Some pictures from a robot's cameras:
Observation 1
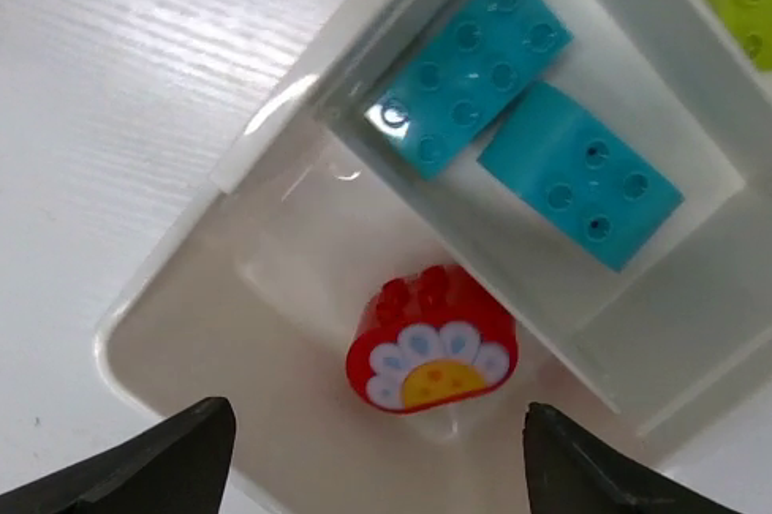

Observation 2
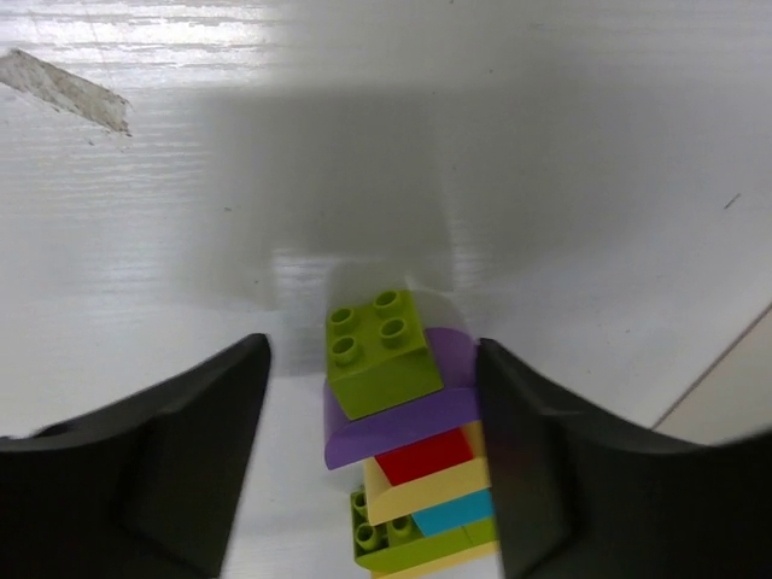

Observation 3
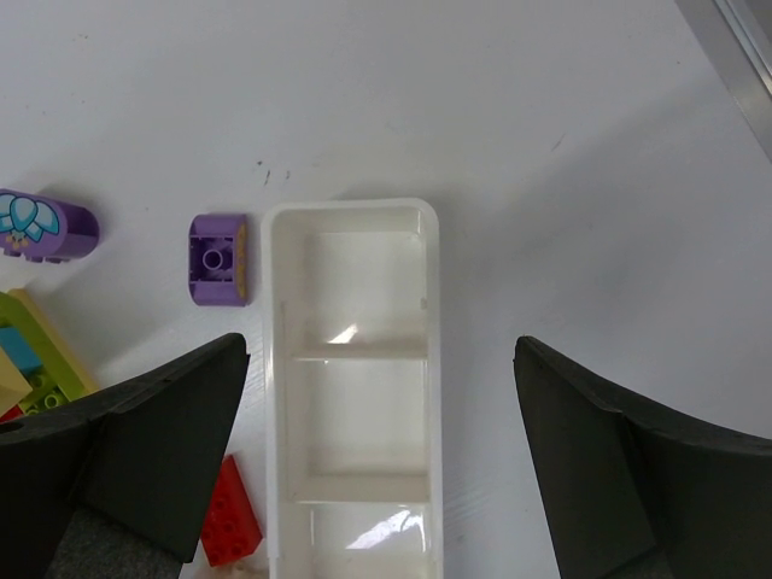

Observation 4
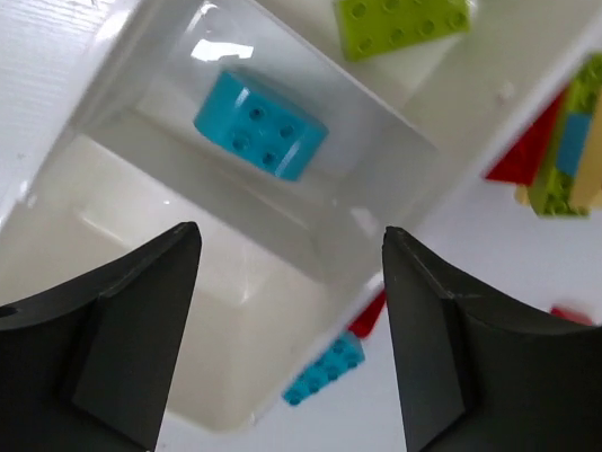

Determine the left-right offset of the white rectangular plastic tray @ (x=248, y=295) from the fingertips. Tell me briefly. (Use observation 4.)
About 1.2 inches to the left.

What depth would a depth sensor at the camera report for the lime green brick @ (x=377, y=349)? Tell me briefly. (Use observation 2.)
Roughly 5.4 inches from the viewpoint.

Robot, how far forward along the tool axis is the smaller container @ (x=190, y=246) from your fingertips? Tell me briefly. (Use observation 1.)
Approximately 1.5 inches.

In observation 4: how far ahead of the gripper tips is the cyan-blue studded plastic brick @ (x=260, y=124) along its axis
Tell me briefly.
Something like 2.9 inches.

